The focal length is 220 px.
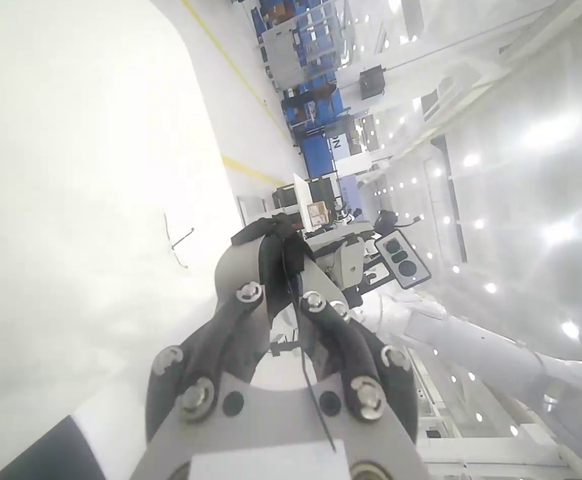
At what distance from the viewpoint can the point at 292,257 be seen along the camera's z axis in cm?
12.2

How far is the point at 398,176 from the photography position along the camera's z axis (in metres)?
6.29

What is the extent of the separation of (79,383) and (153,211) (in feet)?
0.73

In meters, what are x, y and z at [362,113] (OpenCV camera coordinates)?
(1.672, -2.964, 5.388)

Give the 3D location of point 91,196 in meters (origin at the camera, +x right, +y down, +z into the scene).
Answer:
(-0.233, -0.050, 0.259)

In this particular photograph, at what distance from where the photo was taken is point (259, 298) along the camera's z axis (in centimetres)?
9.1

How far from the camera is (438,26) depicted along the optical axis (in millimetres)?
4347

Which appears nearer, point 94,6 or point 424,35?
point 94,6

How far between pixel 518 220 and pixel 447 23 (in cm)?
376.0

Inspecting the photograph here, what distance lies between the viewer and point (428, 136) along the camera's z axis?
17.994 ft

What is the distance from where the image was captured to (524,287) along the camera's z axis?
12.253ft

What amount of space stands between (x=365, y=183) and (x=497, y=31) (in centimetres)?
345.0

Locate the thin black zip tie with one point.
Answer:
[319,412]

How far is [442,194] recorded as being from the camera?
5331mm

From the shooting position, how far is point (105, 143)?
291 mm

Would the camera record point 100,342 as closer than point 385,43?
Yes

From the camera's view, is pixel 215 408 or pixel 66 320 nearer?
pixel 215 408

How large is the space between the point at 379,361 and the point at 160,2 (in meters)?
2.58
